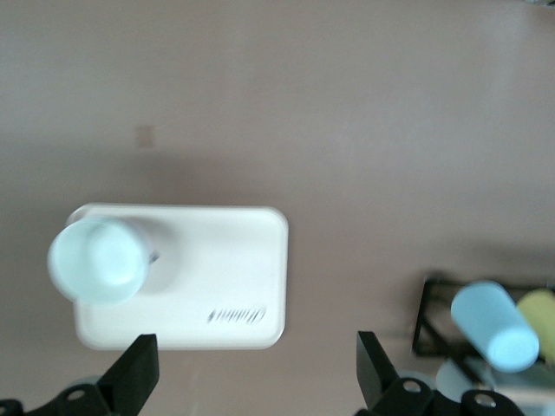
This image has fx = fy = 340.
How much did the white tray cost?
The photo can't tell us what the tray cost.
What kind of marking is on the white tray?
It has dark, script-like lettering near one corner.
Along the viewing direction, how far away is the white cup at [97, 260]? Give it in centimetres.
~46.8 centimeters
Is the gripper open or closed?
It is open.
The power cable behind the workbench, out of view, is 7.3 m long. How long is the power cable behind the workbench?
The power cable is 7.3 m long.
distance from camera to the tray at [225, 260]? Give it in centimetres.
~50.0 centimeters
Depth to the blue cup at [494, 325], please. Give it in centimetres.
~39.0 centimeters
